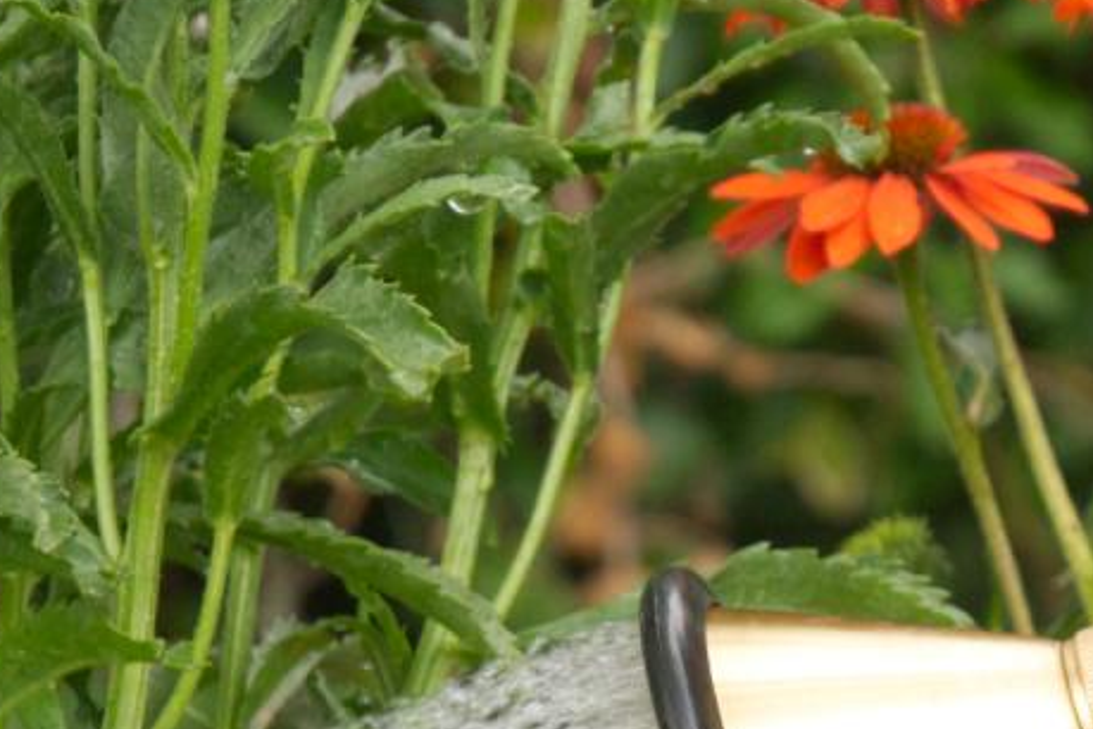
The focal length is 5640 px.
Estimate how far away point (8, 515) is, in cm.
97.6
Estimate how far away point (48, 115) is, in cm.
103.2
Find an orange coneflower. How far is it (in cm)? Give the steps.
Position in the image: (896, 198)
Opposite edges: (717, 222), (1075, 177)
Span in pixels = sqrt((1075 - 717)**2 + (222 - 177)**2) = 361 px
Real span ~ 7.6 cm
Distance = focal length * real span / span in pixels = 5640 * 7.6 / 361 = 118.7 cm
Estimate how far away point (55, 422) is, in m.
1.080
